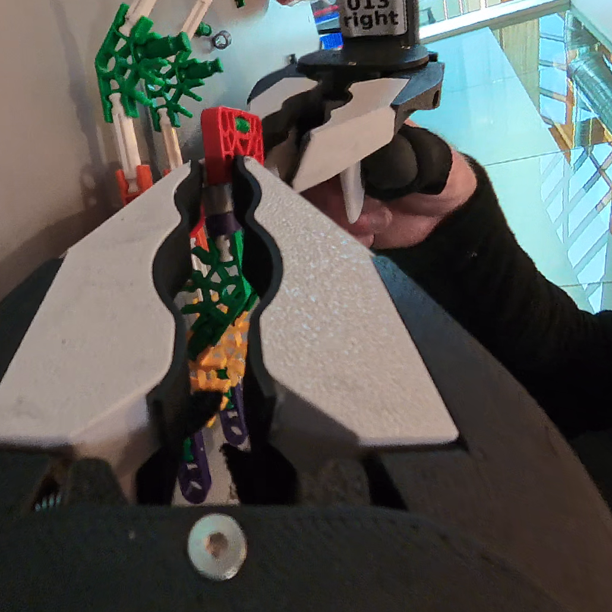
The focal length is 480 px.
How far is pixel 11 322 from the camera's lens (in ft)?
0.24

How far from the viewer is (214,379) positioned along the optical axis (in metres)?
0.16

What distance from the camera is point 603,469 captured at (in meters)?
0.37

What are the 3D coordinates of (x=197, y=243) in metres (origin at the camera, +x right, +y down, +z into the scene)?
(-0.037, -0.021, 0.151)

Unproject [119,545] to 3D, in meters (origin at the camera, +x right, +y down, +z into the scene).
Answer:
(-0.020, 0.024, 0.052)

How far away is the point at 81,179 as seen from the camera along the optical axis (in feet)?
0.45

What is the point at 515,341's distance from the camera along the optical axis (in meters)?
0.42

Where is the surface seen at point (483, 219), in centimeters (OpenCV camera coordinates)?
(11.9, -6.7, 36.0)

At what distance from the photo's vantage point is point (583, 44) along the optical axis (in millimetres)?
3876

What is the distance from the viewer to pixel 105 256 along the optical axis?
0.09m

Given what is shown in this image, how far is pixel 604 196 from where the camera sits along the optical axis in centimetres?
406.3

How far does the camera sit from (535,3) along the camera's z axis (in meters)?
3.79
